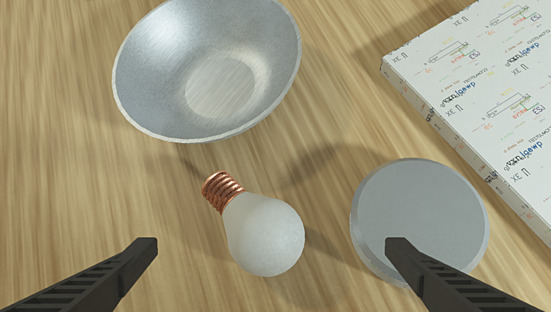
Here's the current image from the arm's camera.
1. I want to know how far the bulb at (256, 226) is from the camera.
About 22.2 cm.
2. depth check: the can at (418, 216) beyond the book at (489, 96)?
No.
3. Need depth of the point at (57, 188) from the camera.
About 31.8 cm.
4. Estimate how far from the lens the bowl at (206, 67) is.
About 34.5 cm.
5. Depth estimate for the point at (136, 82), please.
About 31.7 cm.
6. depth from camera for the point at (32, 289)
About 28.3 cm.
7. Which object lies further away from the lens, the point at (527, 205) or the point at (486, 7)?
The point at (486, 7).
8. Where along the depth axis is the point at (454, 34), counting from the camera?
About 30.0 cm.
